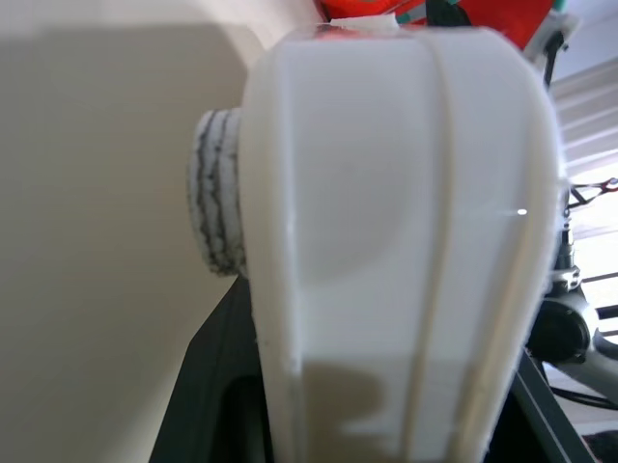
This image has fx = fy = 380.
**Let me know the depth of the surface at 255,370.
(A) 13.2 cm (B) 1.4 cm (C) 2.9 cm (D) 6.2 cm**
D

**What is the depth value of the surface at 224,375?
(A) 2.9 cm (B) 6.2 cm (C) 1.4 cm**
B

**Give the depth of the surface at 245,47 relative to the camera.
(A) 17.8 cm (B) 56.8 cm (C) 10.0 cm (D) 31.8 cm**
A

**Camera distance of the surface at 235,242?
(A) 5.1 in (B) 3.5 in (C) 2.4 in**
C

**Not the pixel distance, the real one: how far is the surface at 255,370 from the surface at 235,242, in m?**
0.021 m

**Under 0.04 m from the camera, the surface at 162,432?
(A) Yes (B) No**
B

